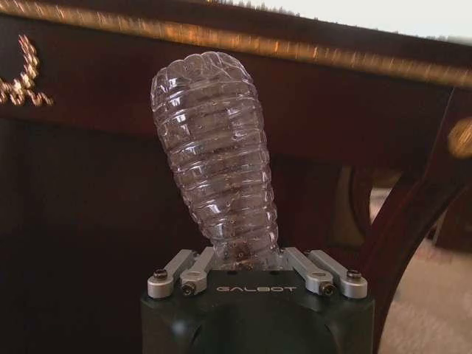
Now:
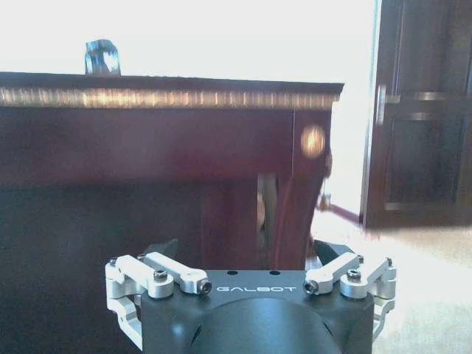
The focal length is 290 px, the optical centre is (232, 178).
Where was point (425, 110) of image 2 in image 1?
out of view
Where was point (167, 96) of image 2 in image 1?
[296, 43]
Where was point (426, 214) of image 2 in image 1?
out of view
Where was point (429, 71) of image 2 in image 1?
out of view
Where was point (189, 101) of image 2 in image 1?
[323, 53]
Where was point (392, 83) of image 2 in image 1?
out of view
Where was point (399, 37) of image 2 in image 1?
out of view
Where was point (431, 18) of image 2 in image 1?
out of view
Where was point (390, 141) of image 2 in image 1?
out of view
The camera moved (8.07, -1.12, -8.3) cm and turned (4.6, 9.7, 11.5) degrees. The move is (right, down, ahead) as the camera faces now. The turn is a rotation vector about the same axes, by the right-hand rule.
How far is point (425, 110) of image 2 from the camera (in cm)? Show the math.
Same point in image 1: out of view, so can't triangulate
Estimated depth ≈ 178.4 cm
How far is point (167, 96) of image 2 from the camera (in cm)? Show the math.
Same point in image 1: (296, 43)
Lens distortion: small
Corrected for the turn = (296, 43) rotated by (-4.6, -9.7, -11.5) degrees = (221, 67)
Parallax in x = 221 − 167 = 54 px
Pixels from centre = 221 − 232 = -11 px
Depth = (focal length × move right − pixels from centre × move ahead) / parallax = (290 × 8.07 − (-11) × (-8.3)) / 54 = (2340.3 − 91.3) / 54 = 2249 / 54 = 41.6 cm
